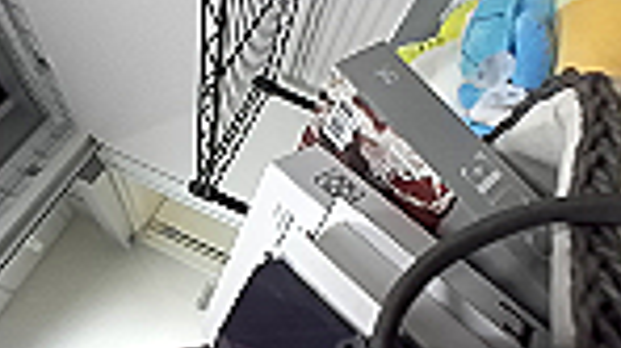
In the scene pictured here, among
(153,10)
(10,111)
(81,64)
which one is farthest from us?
(10,111)

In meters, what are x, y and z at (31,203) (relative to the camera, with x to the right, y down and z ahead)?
(-1.055, 0.111, 1.384)

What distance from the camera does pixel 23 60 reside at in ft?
3.894

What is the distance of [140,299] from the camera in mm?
2576

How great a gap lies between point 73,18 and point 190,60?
35.2 cm

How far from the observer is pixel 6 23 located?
1.063 m

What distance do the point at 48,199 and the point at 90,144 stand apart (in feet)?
0.875

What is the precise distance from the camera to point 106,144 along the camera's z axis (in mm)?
1574

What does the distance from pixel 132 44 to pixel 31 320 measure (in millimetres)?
2294

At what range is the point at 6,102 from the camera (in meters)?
1.509

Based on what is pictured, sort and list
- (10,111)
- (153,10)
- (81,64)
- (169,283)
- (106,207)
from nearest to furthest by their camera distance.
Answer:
(153,10) → (81,64) → (10,111) → (106,207) → (169,283)

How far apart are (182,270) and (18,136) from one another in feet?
5.040

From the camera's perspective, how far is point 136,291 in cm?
258.6

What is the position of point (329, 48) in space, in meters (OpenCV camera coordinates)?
(0.039, -0.261, 0.764)

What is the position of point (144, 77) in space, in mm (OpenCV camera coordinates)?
(-491, -286, 1093)

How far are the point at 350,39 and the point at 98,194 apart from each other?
169.8cm

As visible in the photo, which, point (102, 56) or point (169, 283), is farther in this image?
point (169, 283)

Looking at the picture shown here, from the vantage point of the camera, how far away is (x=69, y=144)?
150.7cm

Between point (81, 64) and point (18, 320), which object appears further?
point (18, 320)

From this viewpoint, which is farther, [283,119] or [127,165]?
[127,165]

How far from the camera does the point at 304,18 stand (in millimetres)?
725

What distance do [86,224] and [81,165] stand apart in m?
1.411

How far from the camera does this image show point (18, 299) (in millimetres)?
2367
